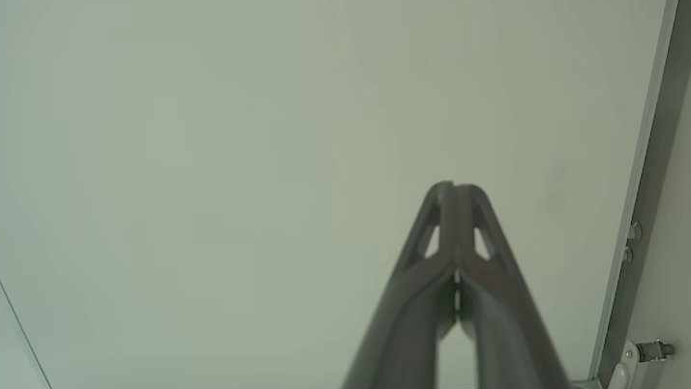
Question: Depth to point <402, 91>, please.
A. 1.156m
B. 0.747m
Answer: B

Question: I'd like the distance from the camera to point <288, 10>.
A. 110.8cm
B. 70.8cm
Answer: B

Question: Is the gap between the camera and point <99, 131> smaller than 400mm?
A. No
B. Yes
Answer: A

